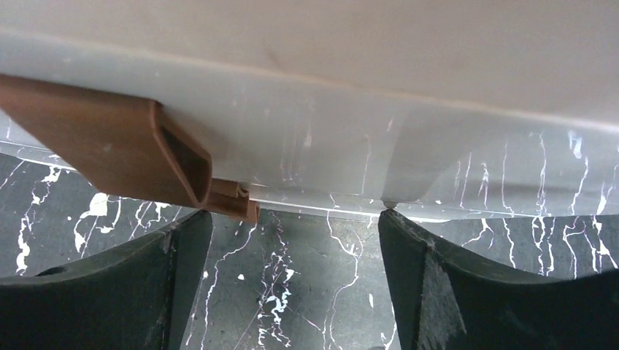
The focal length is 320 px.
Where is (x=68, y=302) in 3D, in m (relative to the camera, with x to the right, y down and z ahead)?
(-0.047, 0.024, 0.061)

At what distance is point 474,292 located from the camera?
0.218 feet

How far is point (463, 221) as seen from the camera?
0.263m

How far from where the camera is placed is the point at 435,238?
104mm

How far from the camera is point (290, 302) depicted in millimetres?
241

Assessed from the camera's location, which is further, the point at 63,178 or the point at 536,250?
the point at 536,250

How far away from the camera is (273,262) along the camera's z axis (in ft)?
0.803

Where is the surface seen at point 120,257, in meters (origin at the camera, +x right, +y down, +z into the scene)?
(-0.052, 0.021, 0.086)

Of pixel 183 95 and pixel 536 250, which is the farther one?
pixel 536 250

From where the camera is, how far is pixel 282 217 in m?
0.250

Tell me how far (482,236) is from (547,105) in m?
0.238

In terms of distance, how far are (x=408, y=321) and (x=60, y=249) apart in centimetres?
25.3

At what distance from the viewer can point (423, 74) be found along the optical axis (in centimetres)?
5.3

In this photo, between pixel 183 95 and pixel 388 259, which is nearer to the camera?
pixel 183 95

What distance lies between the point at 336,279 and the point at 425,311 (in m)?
0.159

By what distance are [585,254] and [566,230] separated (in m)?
0.025

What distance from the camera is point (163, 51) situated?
5.1cm
